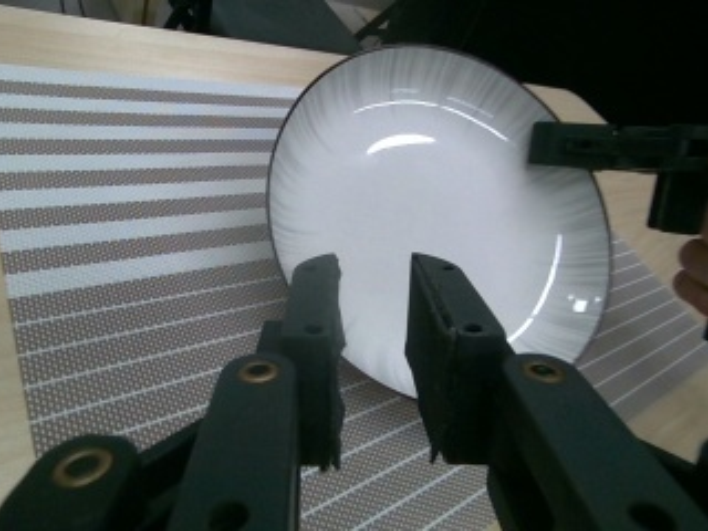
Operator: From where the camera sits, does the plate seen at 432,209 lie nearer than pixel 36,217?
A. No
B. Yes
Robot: A.
